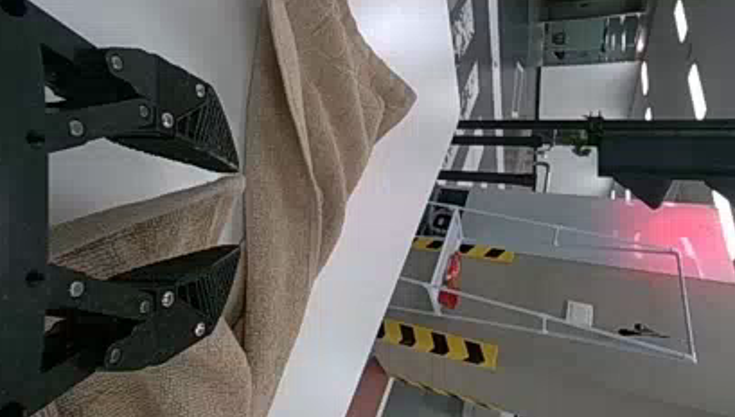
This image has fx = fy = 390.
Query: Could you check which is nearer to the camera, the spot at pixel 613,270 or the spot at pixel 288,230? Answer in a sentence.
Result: The spot at pixel 288,230 is closest.
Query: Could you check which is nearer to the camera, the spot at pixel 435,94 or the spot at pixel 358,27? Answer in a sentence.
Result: The spot at pixel 358,27 is closest.
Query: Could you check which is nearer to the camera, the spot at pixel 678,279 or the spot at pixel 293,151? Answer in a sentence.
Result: The spot at pixel 293,151 is closest.
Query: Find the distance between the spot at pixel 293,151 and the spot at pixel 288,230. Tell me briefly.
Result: Roughly 0.063 m.
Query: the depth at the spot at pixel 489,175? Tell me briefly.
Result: 2.176 m, roughly.
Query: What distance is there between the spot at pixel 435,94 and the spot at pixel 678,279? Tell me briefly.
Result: Approximately 2.048 m.
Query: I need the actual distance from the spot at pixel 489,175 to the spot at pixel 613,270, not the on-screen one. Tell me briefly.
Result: About 0.850 m apart.
